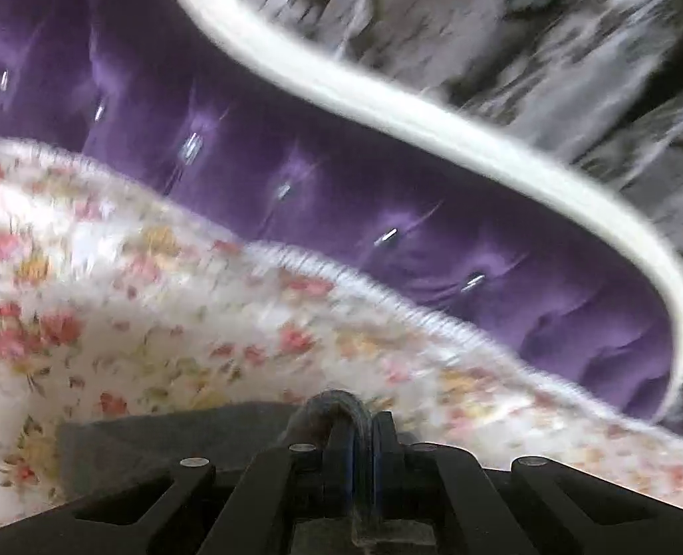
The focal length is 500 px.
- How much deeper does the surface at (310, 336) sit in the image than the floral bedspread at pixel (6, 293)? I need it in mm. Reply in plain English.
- The extra depth of the surface at (310, 336) over the floral bedspread at pixel (6, 293) is 99 millimeters.
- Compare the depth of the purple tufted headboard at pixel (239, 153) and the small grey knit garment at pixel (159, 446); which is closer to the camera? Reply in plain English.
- Looking at the purple tufted headboard at pixel (239, 153) and the small grey knit garment at pixel (159, 446), what sits nearer the lens is the small grey knit garment.
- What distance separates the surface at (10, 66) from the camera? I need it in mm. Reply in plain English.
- The surface at (10, 66) has a depth from the camera of 313 millimeters.
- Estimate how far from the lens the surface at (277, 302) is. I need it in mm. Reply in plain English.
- The depth at the surface at (277, 302) is 333 millimeters.
